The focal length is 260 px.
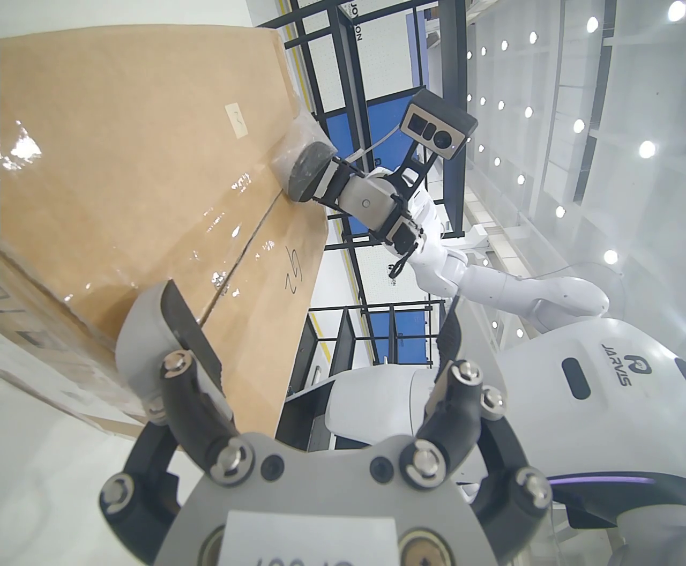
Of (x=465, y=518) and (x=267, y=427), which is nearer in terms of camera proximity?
(x=465, y=518)

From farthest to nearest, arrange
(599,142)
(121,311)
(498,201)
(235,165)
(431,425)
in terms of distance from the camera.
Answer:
(498,201) → (599,142) → (235,165) → (121,311) → (431,425)

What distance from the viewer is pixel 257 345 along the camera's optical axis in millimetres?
178

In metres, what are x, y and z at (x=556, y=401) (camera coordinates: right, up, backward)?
(0.336, -0.167, -0.357)

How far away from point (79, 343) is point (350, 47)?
1194 millimetres

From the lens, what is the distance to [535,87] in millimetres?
3874

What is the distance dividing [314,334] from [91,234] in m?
2.041

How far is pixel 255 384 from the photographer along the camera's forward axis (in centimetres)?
17.3

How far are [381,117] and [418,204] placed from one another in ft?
8.893

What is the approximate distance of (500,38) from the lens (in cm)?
387.1

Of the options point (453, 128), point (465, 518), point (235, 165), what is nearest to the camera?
point (465, 518)

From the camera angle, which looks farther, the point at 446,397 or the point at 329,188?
the point at 329,188

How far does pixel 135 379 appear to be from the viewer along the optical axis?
0.078 meters

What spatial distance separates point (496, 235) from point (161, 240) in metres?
5.741

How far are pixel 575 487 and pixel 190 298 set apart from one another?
0.522 meters

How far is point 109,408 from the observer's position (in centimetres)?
14.1

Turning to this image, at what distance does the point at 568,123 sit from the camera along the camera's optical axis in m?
3.647

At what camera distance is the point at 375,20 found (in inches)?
80.64

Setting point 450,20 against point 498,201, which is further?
point 498,201

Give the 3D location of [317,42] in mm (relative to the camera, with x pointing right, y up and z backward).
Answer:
(-102, 2327, -2314)

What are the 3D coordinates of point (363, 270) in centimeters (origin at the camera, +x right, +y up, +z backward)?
(50.2, 24.0, -362.0)

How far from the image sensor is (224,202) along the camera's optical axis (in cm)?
15.2

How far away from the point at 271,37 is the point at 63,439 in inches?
15.37
